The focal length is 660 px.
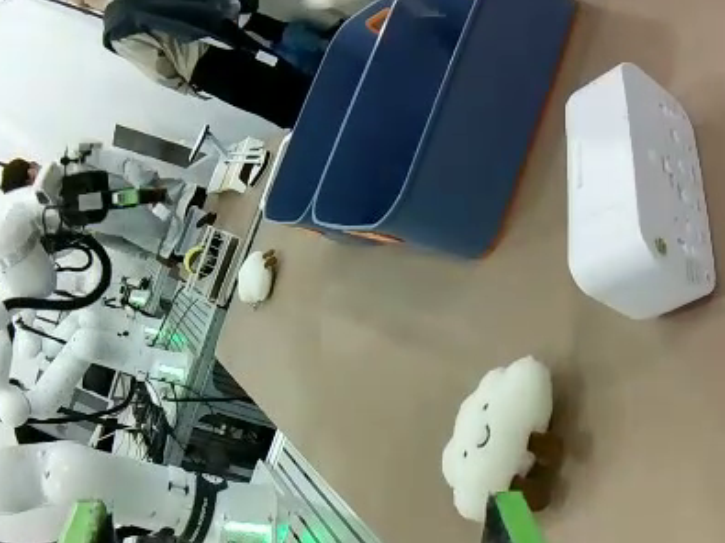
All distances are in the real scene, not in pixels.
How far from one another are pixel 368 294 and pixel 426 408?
20.4cm

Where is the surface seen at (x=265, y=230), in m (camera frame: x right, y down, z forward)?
(-0.176, -0.076, 1.198)

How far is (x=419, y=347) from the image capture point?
1.885ft

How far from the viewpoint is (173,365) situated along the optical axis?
223.4 cm

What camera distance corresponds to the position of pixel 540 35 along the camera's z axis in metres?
0.508

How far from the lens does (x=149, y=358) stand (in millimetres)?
2250

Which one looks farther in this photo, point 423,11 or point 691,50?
point 423,11

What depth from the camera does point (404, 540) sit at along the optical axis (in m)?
0.483

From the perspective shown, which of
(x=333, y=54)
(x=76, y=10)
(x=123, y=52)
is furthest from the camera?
(x=76, y=10)

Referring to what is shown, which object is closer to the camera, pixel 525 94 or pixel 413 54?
pixel 525 94

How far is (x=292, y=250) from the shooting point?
3.324 feet

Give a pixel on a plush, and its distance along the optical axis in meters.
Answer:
(498, 432), 0.376 meters

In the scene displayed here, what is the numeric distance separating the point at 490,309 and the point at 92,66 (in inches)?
137.52

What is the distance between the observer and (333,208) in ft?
2.161

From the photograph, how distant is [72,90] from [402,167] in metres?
3.289

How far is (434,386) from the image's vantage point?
53.0 cm

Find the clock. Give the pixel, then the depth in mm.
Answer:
[643,213], 298 mm

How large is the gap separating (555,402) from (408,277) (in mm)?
259

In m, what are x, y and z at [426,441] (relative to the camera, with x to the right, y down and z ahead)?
(0.051, 0.134, 0.512)
